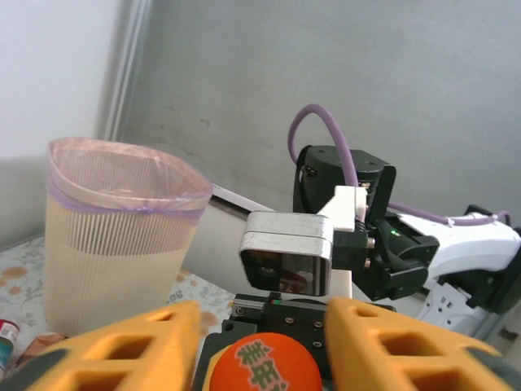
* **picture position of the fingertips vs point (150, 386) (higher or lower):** higher
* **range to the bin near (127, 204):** 44.8 cm
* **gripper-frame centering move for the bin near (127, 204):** left by 18.7 cm, down by 13.1 cm
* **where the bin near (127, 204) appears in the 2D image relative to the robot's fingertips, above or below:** above
